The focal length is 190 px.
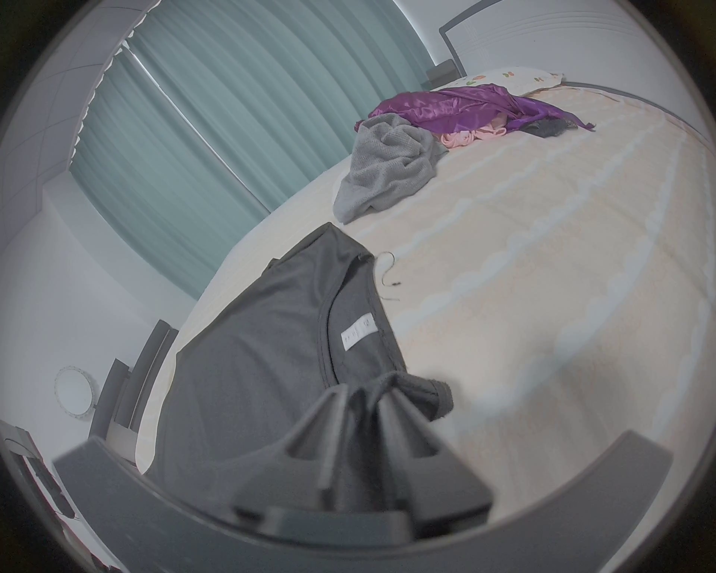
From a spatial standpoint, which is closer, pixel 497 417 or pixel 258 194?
pixel 497 417

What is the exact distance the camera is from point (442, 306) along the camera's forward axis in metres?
0.14

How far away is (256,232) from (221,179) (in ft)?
2.88

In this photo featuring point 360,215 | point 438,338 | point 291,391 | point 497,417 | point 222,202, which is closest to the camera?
point 497,417

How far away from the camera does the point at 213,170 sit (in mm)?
1194

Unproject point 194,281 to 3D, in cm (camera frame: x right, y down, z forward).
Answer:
(-199.8, -6.7, 192.3)

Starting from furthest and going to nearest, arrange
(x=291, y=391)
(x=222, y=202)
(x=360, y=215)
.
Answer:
(x=222, y=202) → (x=360, y=215) → (x=291, y=391)

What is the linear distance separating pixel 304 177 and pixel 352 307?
1.55 m

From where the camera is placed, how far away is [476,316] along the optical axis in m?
0.12

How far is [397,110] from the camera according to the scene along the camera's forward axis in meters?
0.27

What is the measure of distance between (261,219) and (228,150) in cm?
65.1

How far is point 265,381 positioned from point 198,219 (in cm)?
203.3

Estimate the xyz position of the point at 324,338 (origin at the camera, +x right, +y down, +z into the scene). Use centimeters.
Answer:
(-3.0, 4.8, 17.1)

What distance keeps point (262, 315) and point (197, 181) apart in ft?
5.91

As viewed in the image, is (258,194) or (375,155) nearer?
(375,155)

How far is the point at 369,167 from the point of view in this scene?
254 mm

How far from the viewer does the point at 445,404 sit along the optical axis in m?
0.09

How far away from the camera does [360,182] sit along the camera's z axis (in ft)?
0.92

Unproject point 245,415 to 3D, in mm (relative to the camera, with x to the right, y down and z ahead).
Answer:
(-121, 139, 167)

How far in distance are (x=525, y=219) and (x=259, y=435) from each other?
0.31 metres

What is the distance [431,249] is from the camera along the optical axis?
0.572 feet

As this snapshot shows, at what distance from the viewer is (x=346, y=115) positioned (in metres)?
1.11

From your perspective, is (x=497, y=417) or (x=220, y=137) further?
(x=220, y=137)
